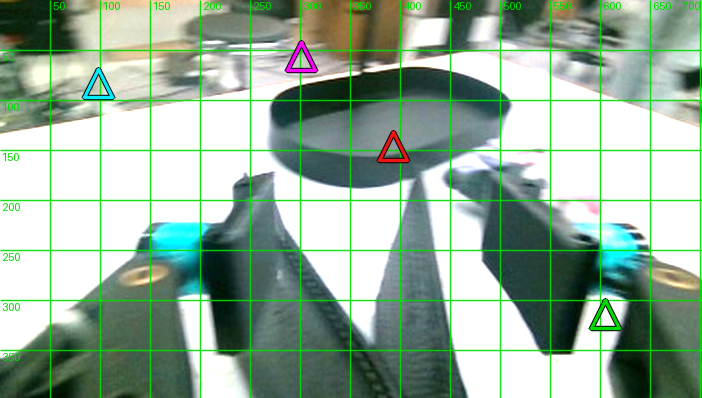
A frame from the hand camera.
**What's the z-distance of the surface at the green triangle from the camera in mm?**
Estimated at 238mm.

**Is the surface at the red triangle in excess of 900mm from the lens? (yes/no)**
No.

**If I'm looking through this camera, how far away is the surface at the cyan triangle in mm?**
Approximately 1543mm.

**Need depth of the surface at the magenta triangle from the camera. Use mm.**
Roughly 2640mm.

